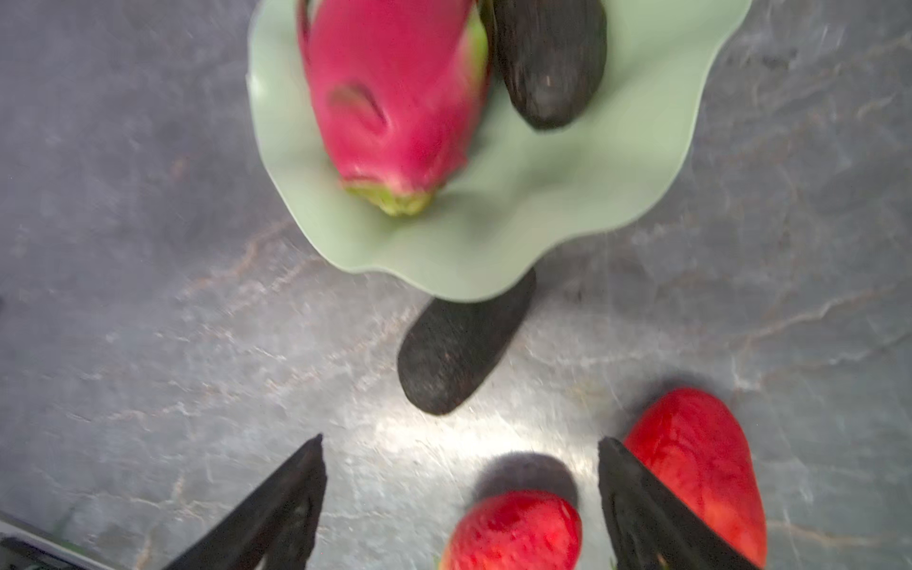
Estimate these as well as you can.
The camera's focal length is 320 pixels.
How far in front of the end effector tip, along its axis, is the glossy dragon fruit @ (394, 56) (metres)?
About 0.087 m, forward only.
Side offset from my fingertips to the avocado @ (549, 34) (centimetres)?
Around 4.1 cm to the right.
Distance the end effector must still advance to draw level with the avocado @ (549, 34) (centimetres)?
It's 10.6 cm.
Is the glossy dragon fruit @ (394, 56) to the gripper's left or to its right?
Going by the photo, left.
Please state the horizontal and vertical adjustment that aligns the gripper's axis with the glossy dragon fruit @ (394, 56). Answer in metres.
Move 0.024 m to the left and 0.103 m up.
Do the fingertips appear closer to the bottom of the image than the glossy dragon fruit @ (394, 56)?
Yes.
